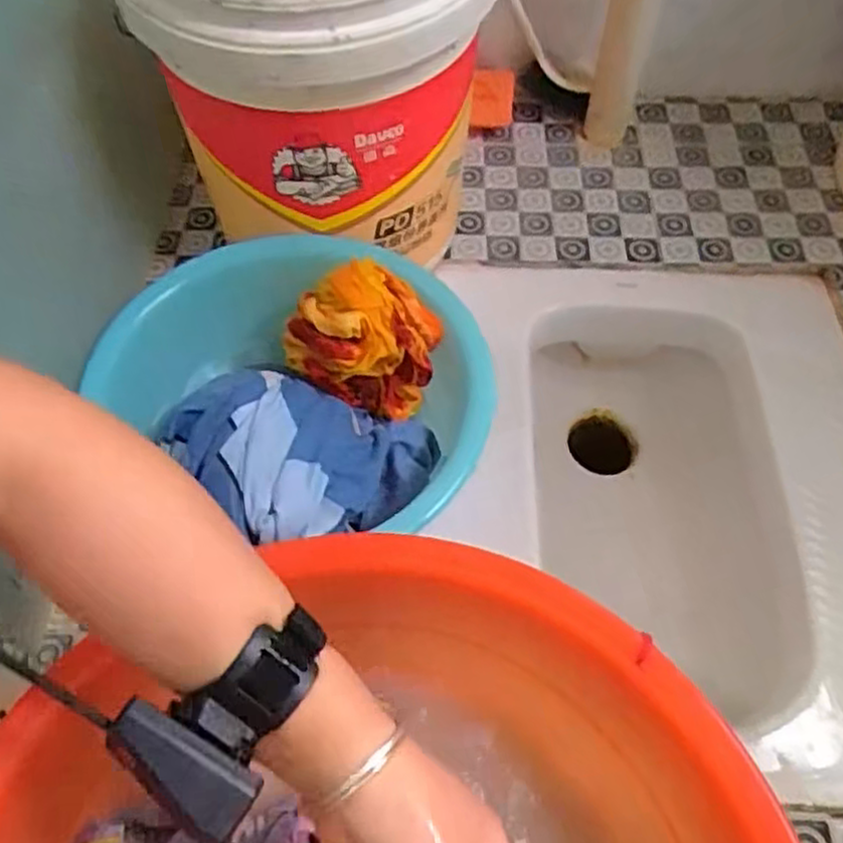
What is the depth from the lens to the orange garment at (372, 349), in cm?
60.3
